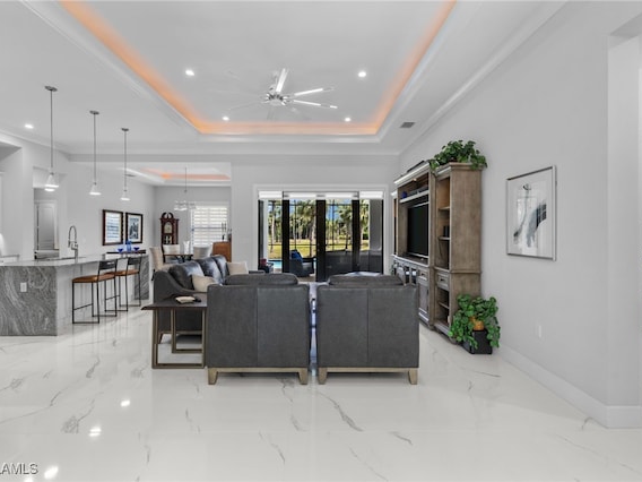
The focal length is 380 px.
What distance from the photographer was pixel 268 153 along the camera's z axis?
7503mm

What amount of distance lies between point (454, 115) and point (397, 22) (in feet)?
6.16

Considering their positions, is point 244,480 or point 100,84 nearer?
point 244,480

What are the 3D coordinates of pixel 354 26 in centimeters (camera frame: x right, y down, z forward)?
(31, -201, 356)

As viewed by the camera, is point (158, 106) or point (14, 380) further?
point (158, 106)

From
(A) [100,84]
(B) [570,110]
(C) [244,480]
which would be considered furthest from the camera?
(A) [100,84]

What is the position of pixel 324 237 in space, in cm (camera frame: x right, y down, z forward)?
(8, -9, 819)

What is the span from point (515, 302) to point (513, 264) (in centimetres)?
37

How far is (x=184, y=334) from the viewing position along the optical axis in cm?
448

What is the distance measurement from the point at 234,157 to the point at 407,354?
5674 mm

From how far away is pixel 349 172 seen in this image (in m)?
7.74

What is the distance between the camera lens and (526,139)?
11.2 ft

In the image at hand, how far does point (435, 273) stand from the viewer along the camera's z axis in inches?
189

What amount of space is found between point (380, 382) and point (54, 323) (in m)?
4.21

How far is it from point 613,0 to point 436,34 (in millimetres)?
1550

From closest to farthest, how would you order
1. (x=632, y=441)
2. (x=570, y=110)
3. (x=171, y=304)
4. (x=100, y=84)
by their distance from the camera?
(x=632, y=441) < (x=570, y=110) < (x=171, y=304) < (x=100, y=84)

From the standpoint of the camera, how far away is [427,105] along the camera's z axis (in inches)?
201

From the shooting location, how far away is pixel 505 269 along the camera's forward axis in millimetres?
3803

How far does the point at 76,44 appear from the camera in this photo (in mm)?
3519

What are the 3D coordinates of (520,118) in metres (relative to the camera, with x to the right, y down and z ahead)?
(1.84, -1.13, 3.51)

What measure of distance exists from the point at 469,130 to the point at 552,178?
174 centimetres

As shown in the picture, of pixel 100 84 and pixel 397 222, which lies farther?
pixel 397 222

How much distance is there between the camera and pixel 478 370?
140 inches
